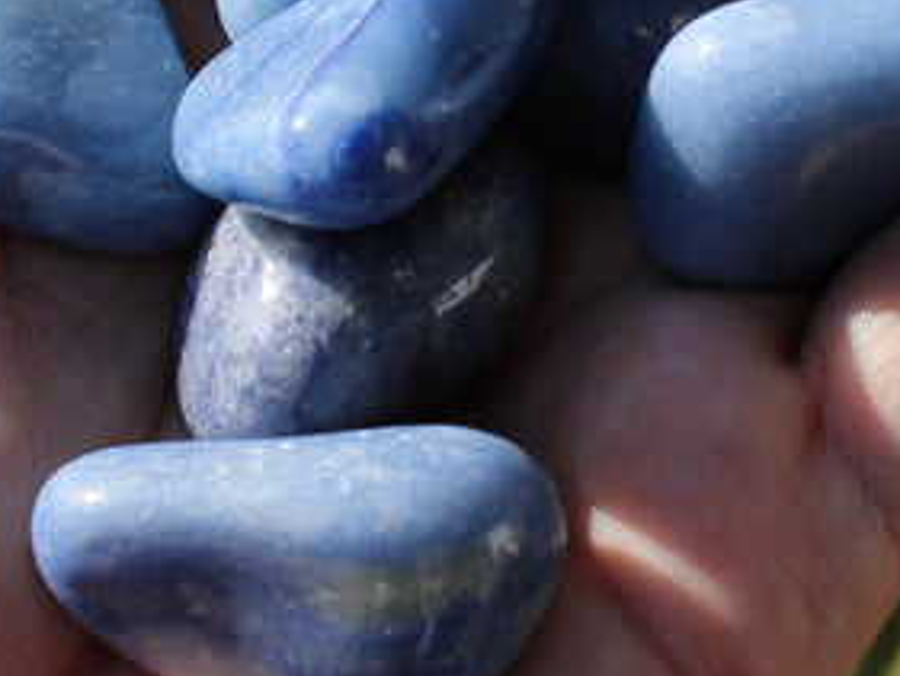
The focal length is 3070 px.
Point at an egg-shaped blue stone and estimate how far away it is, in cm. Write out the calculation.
Position in the image: (309, 571)
Opposite edges: (33, 546), (552, 578)
Size in the image = sqrt((552 - 33)^2 + (578 - 546)^2) = 520 px
True size ≈ 3.4 cm
Depth = focal length * true size / size in the image = 3070 * 3.4 / 520 = 20.1 cm
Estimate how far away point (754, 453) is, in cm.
21.0
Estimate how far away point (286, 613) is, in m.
0.200
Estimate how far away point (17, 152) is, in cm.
22.0
